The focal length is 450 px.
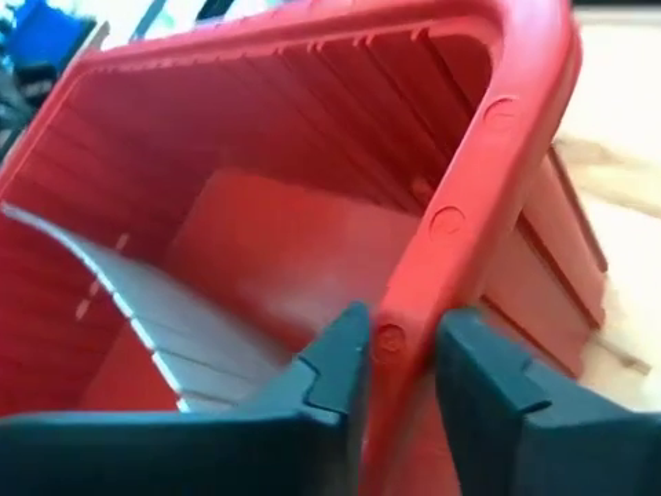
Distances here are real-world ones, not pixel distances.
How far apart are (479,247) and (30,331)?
0.415 m

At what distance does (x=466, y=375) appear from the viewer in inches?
2.91

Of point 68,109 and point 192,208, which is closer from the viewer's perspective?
point 68,109

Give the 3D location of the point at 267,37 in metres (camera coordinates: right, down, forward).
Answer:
(-0.029, -0.099, 0.212)

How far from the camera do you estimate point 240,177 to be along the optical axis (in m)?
0.429

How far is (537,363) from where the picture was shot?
0.231 ft

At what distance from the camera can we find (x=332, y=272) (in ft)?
1.028

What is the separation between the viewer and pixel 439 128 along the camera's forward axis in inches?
7.61

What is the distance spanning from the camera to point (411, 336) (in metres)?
0.100

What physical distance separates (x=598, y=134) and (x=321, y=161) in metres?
0.195

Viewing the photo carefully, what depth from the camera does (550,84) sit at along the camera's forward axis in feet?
0.350

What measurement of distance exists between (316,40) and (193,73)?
0.115 metres

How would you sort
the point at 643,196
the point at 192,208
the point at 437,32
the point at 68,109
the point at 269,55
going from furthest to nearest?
the point at 192,208 > the point at 68,109 > the point at 643,196 > the point at 269,55 > the point at 437,32

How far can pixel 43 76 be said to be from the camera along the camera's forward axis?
0.597 meters

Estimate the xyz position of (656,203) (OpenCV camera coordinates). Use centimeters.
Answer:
(20.0, -2.8, 25.8)

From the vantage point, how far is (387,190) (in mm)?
284

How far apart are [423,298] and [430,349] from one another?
0.012m

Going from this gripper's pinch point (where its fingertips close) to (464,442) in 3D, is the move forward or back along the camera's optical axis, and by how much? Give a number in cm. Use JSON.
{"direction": "back", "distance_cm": 3.2}

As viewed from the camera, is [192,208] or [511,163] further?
[192,208]

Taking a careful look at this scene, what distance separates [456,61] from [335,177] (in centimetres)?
16.7

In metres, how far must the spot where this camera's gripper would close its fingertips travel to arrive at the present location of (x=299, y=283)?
0.224

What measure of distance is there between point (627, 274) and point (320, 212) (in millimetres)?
210

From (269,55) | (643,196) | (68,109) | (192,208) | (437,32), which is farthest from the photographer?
(192,208)

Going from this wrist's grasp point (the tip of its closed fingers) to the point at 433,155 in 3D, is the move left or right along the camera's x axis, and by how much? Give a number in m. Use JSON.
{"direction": "right", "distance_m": 0.031}

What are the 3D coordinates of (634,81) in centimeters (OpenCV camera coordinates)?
(21.3, -11.6, 29.6)

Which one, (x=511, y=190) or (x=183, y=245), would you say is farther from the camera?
(x=183, y=245)

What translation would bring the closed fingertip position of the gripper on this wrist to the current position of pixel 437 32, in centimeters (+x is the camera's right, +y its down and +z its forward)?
(1.7, -9.1, 4.0)
